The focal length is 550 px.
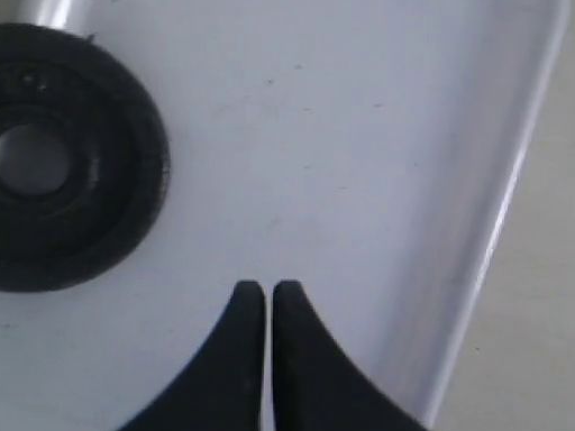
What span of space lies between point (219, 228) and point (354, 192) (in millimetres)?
58

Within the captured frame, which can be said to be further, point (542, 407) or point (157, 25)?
point (542, 407)

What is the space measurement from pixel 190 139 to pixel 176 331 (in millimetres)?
76

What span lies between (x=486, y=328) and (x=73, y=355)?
173mm

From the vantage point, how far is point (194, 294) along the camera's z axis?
0.223m

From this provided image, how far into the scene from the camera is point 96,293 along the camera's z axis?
216mm

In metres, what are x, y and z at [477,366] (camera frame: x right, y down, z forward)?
(0.083, 0.066, 0.253)

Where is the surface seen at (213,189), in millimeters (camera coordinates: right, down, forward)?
(-29, -11, 220)

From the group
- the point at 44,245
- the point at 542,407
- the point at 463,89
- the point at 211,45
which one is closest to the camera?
the point at 44,245

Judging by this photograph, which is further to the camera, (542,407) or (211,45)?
(542,407)

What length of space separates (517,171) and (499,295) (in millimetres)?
55

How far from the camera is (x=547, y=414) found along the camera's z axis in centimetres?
26.2

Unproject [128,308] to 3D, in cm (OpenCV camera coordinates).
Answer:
(-6.2, 3.6, 21.9)

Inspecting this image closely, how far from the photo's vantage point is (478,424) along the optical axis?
0.839 feet

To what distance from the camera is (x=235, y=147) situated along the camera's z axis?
219 millimetres

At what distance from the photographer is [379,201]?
0.767 feet

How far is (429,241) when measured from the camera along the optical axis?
9.46 inches

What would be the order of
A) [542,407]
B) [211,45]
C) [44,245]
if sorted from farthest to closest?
[542,407], [211,45], [44,245]

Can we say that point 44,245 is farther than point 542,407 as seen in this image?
No

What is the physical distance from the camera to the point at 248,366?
0.276 ft

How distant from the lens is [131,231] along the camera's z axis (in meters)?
0.198

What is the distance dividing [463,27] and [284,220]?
0.366 ft
